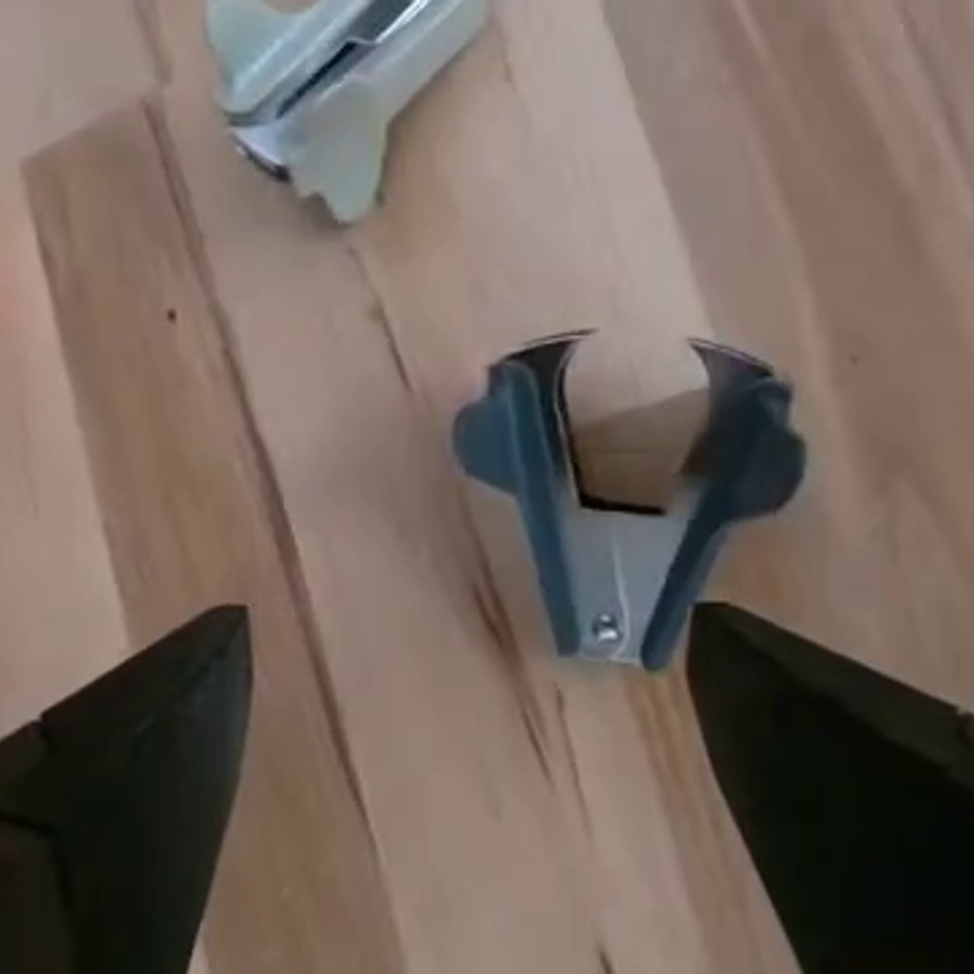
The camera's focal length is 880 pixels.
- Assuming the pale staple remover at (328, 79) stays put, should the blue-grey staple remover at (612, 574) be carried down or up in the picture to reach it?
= up
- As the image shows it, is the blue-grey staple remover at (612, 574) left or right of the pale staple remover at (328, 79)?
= right
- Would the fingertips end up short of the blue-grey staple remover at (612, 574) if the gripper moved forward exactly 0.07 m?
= No.
